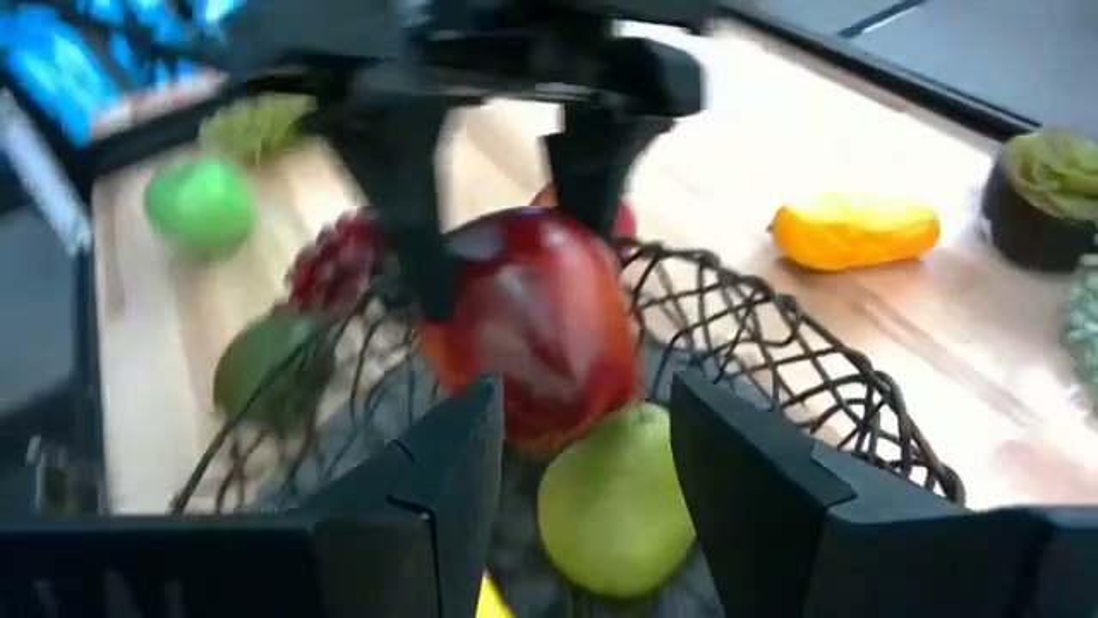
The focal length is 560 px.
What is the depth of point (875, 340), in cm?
37.3
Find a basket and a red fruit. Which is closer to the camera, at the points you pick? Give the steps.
Basket: pixel (723, 327), depth: about 39.2 cm
Red fruit: pixel (539, 327), depth: about 17.3 cm
Compare the depths: 17.3 < 39.2
Answer: red fruit
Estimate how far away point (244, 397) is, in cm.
34.9
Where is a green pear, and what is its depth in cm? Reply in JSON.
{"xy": [615, 526], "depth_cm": 23.0}
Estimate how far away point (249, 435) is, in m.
0.379
